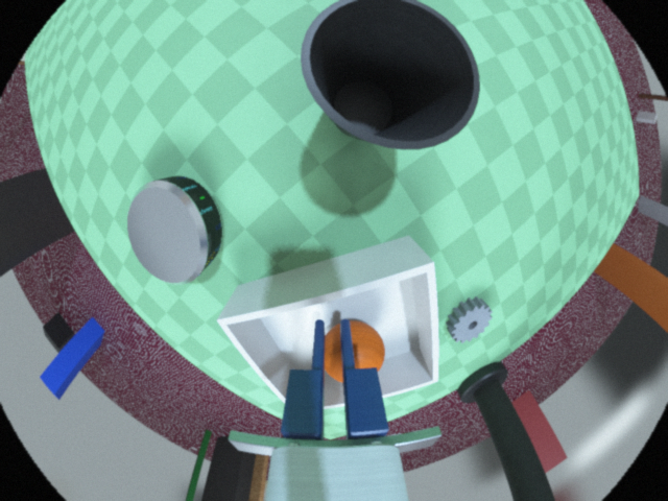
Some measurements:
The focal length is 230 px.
Q1. Need to know the nearer one: the spot at [227, 339] or the ball near [362, 348]. Reply in plain English.
A1. The ball near [362, 348] is the nearer one.

Q2. Need to know the nearer one: the tray near [376, 308] or the can near [174, 229]. Reply in plain English.
A2. The can is the nearer one.

Q3. Need to know the nearer one: the cup near [390, 72] or the gear near [468, 315]. Reply in plain English.
A3. The cup is the nearer one.

Q4. Need to know the nearer one: the spot at [168, 383] or the spot at [365, 128]. Reply in plain English.
A4. The spot at [365, 128] is the nearer one.

Q5. Need to know the nearer one: the spot at [338, 372] or the spot at [334, 315]. Reply in plain English.
A5. The spot at [338, 372] is the nearer one.

Q6. Need to know the nearer one: the spot at [357, 242] or the spot at [124, 360]. Reply in plain English.
A6. The spot at [357, 242] is the nearer one.

